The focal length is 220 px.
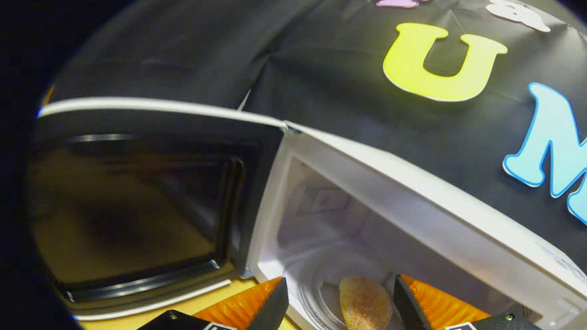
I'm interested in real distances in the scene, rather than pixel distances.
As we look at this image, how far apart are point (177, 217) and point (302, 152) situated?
5.47 inches

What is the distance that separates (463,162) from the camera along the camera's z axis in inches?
14.45

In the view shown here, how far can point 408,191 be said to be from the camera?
4.53 inches

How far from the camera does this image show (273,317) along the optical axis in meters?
0.10

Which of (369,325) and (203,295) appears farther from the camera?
(203,295)

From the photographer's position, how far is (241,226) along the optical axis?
0.23 meters

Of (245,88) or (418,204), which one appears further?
(245,88)

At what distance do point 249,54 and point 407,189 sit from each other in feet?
3.23

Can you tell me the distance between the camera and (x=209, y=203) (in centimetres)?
19.5

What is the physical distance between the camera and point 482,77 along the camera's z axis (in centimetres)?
32.1

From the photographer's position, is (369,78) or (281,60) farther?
(281,60)

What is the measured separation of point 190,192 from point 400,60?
613mm

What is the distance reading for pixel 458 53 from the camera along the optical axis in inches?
14.76

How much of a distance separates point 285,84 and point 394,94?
0.41 metres

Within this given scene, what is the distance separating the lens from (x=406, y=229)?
11.3 cm

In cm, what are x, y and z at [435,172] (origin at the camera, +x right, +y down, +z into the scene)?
(32.7, 1.1, 41.3)

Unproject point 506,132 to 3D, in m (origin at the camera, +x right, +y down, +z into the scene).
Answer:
(0.466, -0.114, 0.294)
